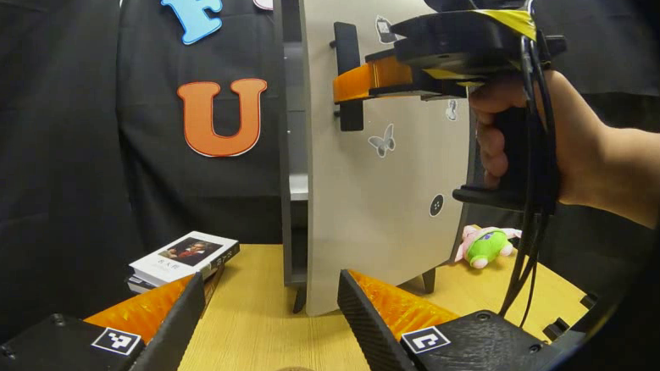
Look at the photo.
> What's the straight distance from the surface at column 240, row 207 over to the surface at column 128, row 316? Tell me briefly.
Close to 0.873 meters.
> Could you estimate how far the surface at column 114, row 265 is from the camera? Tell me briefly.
Somewhere near 0.732 meters.
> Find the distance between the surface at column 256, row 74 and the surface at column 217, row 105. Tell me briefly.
Roughly 0.182 meters in a straight line.
